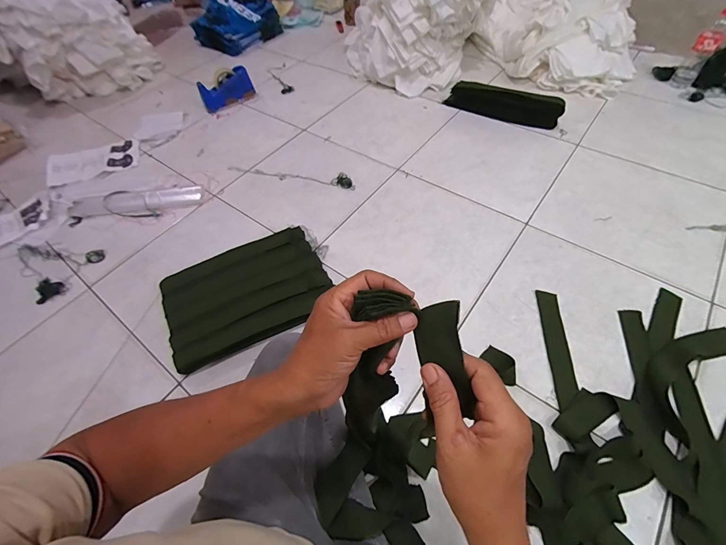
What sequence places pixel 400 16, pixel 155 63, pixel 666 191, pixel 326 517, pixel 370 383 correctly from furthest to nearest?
pixel 155 63 → pixel 400 16 → pixel 666 191 → pixel 326 517 → pixel 370 383

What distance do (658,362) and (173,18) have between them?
2.721 meters

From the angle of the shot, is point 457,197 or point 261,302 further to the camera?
point 457,197

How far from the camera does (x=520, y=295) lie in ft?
2.393

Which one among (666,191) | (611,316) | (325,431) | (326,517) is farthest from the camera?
(666,191)

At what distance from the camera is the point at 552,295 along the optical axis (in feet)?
2.374

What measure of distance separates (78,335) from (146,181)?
0.559 metres

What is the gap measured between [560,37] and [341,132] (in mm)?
848

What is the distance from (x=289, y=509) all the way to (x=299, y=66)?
159.0 centimetres

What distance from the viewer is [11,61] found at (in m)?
1.167

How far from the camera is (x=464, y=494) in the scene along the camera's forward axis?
217mm

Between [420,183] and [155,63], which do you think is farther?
[155,63]

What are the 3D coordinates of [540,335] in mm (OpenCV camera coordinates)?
(368, 130, 679)

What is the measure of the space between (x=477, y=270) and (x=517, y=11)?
1293mm

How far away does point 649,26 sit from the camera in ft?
4.266

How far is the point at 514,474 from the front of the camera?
0.210 metres

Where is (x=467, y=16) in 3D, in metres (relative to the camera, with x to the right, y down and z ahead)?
(0.358, -0.874, 1.120)

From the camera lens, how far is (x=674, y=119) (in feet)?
3.521

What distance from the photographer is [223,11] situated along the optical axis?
154.8 centimetres

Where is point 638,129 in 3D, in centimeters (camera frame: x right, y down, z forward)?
(88.5, -45.9, 105.5)

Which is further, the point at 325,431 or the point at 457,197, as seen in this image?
the point at 457,197

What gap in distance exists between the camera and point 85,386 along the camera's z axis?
69.5 cm

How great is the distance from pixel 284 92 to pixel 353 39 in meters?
0.390
